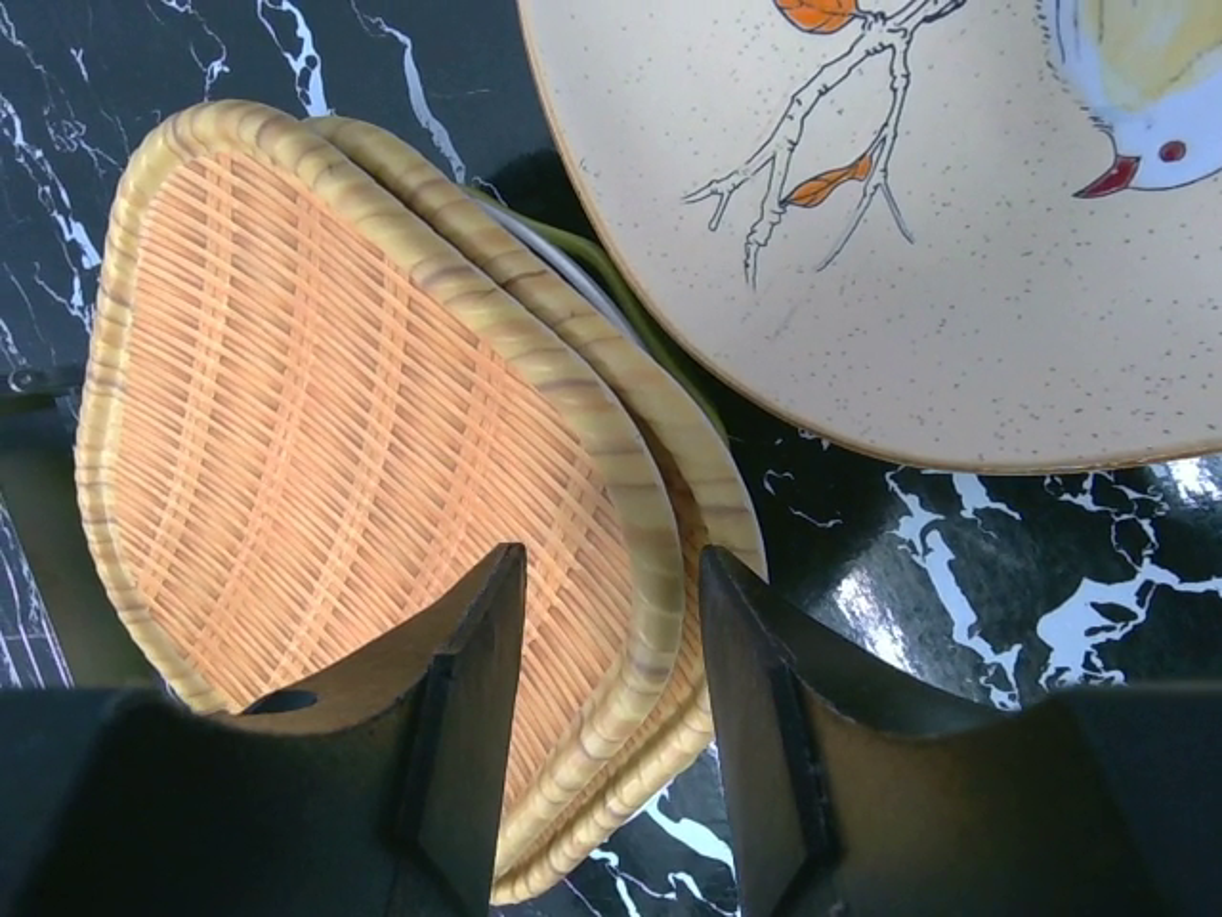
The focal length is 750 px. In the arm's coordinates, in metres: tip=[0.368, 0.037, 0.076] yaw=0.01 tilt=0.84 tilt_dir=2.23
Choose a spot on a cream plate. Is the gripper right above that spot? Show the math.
Cream plate: pixel (927, 220)
Where the gripper would land: (747, 491)
Error right in the image: about 0.046 m
Error up in the image: about 0.066 m
Image right, in the arm's axes = (cos(yaw), sin(yaw)) = (cos(0.01), sin(0.01)) = (1.000, 0.010)
Image up, in the arm's axes = (-sin(yaw), cos(yaw)) = (-0.010, 1.000)
Move = error right * image right + error up * image up = 0.046 * (1.000, 0.010) + 0.066 * (-0.010, 1.000) = (0.045, 0.066) m
Target = tip + move = (0.368, 0.037) + (0.045, 0.066) = (0.413, 0.103) m
Length of the move = sqrt(0.045^2 + 0.066^2) = 0.080 m
Lined up (within 0.02 m)? 0.080 >= 0.02, so no
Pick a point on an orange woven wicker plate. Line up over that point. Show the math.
Orange woven wicker plate: pixel (325, 415)
Where the gripper would land: (747, 491)
Error right in the image: about -0.108 m
Error up in the image: about 0.019 m
Image right, in the arm's axes = (cos(yaw), sin(yaw)) = (cos(0.01), sin(0.01)) = (1.000, 0.010)
Image up, in the arm's axes = (-sin(yaw), cos(yaw)) = (-0.010, 1.000)
Move = error right * image right + error up * image up = -0.108 * (1.000, 0.010) + 0.019 * (-0.010, 1.000) = (-0.108, 0.018) m
Target = tip + move = (0.368, 0.037) + (-0.108, 0.018) = (0.260, 0.055) m
Length of the move = sqrt((-0.108)^2 + 0.018^2) = 0.109 m
Lined up already (within 0.02 m)? 0.109 >= 0.02, so no
